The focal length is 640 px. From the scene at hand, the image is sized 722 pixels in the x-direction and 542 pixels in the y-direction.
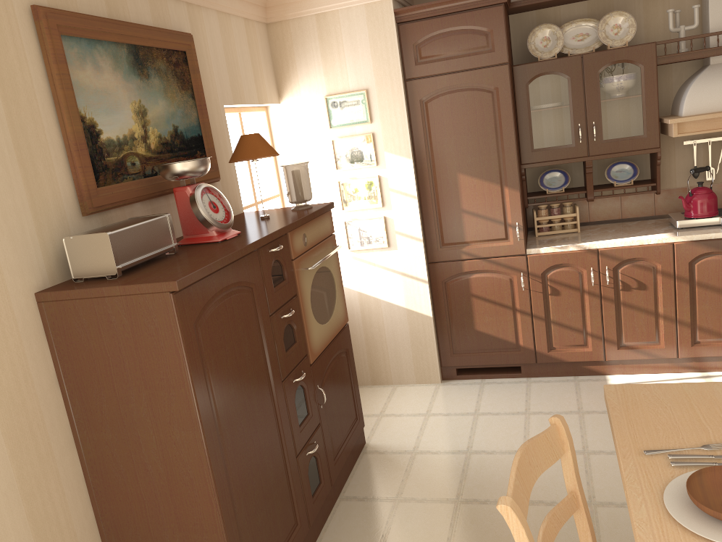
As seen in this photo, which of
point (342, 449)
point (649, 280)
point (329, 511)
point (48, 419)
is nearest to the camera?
point (48, 419)

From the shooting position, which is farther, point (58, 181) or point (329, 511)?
point (329, 511)

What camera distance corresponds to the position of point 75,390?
2.04 meters

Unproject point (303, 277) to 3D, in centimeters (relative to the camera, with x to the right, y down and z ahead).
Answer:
(-25, 3, 282)

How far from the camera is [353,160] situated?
3962mm

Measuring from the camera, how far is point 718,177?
4032mm

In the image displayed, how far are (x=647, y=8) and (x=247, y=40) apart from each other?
2.41 meters

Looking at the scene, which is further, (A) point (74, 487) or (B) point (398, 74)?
(B) point (398, 74)

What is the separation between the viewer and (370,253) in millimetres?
4088

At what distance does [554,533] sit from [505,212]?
2.44 m

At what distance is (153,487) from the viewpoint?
206cm

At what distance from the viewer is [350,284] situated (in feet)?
13.7

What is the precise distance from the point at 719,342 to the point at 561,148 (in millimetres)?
1455

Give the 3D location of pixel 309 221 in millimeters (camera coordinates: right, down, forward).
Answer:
(-236, -228, 2955)

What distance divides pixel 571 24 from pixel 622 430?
2946 millimetres

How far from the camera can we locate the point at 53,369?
2.04m

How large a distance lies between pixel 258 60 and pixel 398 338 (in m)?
1.92

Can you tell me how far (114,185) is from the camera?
2.36 metres

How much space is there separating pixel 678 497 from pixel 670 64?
10.8 feet

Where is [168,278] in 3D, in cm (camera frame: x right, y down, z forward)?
(-57, 2, 190)

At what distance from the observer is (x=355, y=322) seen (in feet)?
13.9

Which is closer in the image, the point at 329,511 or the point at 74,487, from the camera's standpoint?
the point at 74,487

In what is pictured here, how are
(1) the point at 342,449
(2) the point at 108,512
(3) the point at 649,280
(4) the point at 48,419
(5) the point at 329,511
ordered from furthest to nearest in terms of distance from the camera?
(3) the point at 649,280 → (1) the point at 342,449 → (5) the point at 329,511 → (2) the point at 108,512 → (4) the point at 48,419
